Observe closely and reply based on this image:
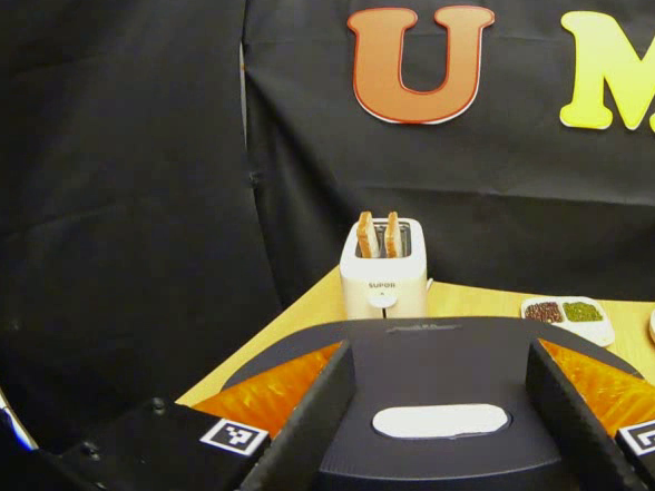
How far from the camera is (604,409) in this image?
0.243 ft

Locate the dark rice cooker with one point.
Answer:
(432, 487)

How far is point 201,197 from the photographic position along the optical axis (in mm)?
793

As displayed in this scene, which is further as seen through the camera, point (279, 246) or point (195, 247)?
point (279, 246)

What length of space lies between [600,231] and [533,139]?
257 millimetres

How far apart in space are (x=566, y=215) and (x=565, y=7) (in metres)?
0.48

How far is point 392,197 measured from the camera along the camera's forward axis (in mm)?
721

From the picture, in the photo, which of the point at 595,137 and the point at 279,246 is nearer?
the point at 595,137

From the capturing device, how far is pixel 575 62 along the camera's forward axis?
44.3 centimetres

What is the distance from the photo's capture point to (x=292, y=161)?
82.7 cm

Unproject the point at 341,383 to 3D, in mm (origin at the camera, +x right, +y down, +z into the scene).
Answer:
(2, 65, 140)

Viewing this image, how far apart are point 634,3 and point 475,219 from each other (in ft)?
2.04

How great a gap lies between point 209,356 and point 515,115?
97.4 centimetres

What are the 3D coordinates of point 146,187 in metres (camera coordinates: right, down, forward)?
(-0.404, -0.118, 0.691)

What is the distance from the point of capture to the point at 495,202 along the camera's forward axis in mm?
626

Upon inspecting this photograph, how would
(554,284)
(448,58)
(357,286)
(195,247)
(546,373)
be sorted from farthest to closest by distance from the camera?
(195,247)
(554,284)
(448,58)
(357,286)
(546,373)

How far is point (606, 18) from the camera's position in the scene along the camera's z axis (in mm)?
368

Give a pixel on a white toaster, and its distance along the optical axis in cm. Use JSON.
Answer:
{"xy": [384, 275], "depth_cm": 46.4}

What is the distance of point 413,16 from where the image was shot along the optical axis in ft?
1.80
